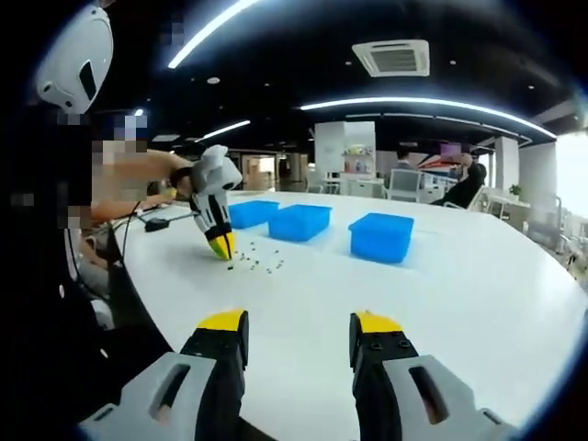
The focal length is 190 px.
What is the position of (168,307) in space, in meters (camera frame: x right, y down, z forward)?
(-0.174, 0.114, 0.198)

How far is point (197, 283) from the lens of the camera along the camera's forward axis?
0.868 ft

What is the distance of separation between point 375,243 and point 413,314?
0.167 m

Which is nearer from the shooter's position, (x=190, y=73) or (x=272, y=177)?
(x=190, y=73)

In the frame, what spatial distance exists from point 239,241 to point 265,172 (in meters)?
4.338

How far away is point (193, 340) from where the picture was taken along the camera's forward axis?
6.6cm

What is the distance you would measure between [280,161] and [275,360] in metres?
4.766

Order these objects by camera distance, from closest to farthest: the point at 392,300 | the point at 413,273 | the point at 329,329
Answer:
the point at 329,329
the point at 392,300
the point at 413,273

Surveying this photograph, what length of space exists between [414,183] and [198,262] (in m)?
2.743

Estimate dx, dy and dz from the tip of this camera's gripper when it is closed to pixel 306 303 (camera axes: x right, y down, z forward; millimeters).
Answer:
(-2, 47, 102)

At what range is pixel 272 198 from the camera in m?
1.118

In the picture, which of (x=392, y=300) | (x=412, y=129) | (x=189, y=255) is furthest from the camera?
(x=412, y=129)

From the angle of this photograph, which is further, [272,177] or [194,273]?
[272,177]

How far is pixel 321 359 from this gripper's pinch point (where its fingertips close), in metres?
0.074

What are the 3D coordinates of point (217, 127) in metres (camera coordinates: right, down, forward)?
(-2.095, -2.447, 4.254)

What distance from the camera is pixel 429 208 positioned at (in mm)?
826

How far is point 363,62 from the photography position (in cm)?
179.9

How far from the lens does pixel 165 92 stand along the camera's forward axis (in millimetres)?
2300

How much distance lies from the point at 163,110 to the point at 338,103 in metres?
3.819

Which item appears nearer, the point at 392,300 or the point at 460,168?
the point at 392,300

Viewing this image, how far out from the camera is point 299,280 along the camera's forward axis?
0.283m

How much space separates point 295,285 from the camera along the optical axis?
27.2cm

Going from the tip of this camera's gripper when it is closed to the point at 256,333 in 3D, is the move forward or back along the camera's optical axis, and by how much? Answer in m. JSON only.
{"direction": "forward", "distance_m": 0.050}

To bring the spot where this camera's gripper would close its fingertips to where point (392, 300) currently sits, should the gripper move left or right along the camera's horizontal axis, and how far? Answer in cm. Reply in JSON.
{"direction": "right", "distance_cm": 11.3}

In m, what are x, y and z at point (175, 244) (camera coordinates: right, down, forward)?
(-0.309, 0.057, 0.416)

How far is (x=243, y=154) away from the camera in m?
4.436

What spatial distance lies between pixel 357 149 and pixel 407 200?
6.417ft
